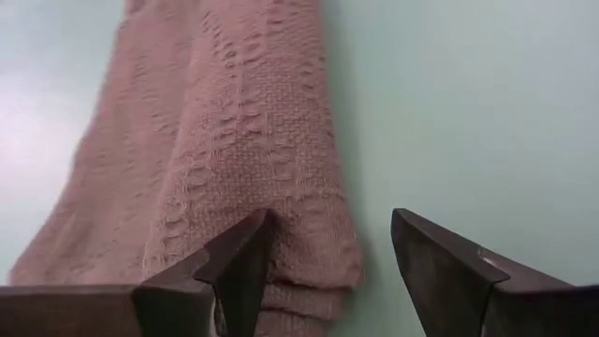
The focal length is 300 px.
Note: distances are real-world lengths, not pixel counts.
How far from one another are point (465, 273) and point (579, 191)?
0.081 meters

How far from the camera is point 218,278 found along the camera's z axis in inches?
2.41

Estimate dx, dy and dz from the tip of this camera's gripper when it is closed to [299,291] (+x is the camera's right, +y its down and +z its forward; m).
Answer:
(-0.011, 0.023, -0.003)

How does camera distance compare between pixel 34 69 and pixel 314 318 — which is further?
pixel 34 69

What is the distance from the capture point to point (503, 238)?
0.111 m

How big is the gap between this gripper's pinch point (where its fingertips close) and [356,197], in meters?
0.032

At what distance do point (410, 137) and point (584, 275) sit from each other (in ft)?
0.258

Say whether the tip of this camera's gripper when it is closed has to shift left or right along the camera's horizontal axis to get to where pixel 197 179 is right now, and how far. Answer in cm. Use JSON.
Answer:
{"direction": "left", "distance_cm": 5.0}

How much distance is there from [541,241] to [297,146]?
0.095 meters

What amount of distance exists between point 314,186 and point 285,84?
1.83 inches

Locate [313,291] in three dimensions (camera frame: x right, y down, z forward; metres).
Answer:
(0.004, 0.043, 0.108)

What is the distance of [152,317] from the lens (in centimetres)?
3.9

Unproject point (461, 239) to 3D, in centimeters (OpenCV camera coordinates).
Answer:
(4.2, 1.8, 7.9)

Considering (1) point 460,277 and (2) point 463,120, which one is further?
(2) point 463,120

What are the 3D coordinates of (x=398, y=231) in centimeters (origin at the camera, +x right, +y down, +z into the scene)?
(3.2, 2.0, 10.0)

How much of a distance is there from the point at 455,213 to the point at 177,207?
108 millimetres

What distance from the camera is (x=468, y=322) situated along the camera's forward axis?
6.5 cm

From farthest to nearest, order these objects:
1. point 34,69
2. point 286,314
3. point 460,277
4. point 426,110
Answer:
1. point 34,69
2. point 426,110
3. point 286,314
4. point 460,277

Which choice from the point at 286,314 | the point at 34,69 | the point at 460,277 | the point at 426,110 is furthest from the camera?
the point at 34,69

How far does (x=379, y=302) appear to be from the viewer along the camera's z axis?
11.5 cm

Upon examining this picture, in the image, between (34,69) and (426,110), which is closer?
(426,110)

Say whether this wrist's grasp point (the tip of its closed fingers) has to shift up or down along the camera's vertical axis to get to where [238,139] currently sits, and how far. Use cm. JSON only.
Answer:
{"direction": "up", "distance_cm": 3.2}

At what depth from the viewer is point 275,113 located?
0.123m

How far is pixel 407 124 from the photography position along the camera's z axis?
14.5cm

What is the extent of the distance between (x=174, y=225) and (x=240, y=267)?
0.048m

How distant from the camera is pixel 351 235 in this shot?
0.375 ft

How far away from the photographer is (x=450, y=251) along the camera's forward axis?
0.072 m
